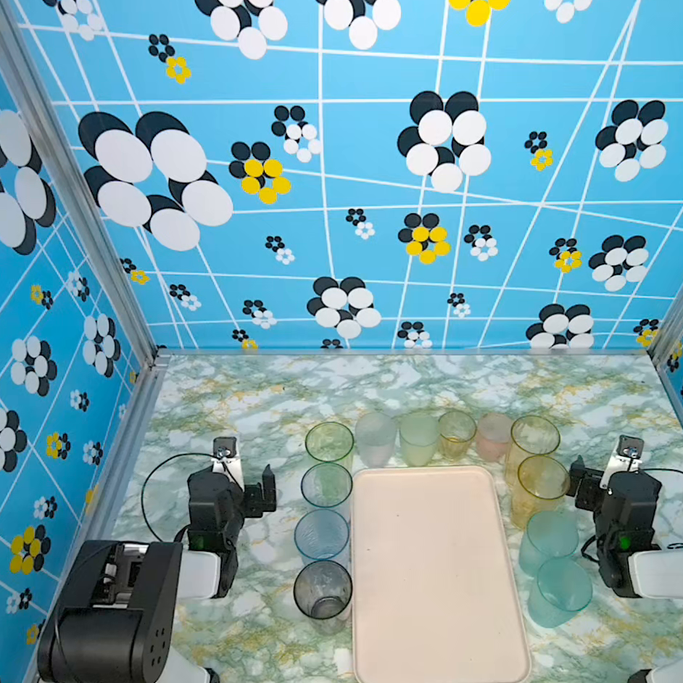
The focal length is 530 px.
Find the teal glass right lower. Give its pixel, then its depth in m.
(558, 595), 0.873 m
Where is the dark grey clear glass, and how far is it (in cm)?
(323, 596), 86.4 cm
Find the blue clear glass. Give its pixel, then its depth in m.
(323, 533), 0.864 m
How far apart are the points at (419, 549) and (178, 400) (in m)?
0.606
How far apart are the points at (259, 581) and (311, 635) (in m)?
0.131
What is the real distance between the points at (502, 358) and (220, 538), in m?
0.759
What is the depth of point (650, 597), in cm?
66.4
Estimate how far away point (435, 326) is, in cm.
122.7
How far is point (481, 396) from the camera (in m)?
1.144
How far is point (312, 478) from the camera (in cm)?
88.7
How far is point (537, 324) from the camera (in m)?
1.221
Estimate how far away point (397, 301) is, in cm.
117.5
